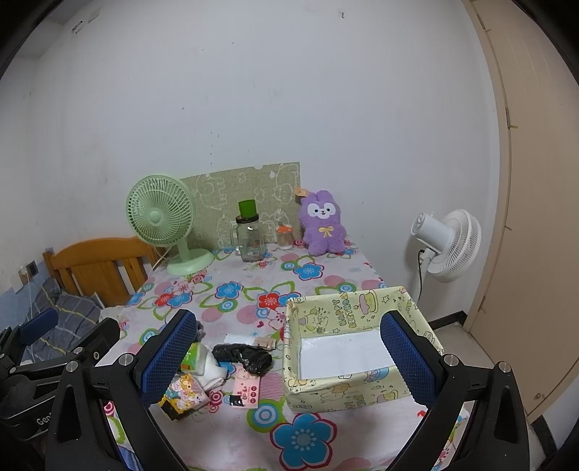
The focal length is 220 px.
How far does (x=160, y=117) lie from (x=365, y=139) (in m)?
0.740

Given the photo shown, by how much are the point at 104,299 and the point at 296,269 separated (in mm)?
1002

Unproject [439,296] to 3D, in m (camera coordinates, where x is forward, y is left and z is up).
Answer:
(1.002, -0.833, -0.266)

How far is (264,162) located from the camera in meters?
0.709

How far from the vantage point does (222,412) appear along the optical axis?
24.8 cm

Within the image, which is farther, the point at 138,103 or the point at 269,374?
the point at 138,103

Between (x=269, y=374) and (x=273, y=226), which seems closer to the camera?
(x=269, y=374)

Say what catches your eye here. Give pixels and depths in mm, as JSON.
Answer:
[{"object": "purple plush bunny", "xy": [323, 223], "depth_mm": 675}, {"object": "jar", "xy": [250, 239], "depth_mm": 663}, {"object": "yellow birthday box", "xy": [326, 319], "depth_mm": 346}]

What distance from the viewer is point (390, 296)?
1.088ft

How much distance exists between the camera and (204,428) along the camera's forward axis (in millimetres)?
219

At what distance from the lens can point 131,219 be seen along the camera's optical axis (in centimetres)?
53.3

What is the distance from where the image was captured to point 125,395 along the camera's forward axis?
0.148 feet

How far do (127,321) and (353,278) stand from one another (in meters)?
0.593

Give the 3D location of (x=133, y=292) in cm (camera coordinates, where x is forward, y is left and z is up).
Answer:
(86.2, 73.2, -21.1)

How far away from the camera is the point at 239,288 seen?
556mm

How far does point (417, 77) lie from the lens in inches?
22.67

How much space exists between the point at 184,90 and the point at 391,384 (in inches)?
36.93

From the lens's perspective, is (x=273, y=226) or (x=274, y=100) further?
(x=273, y=226)
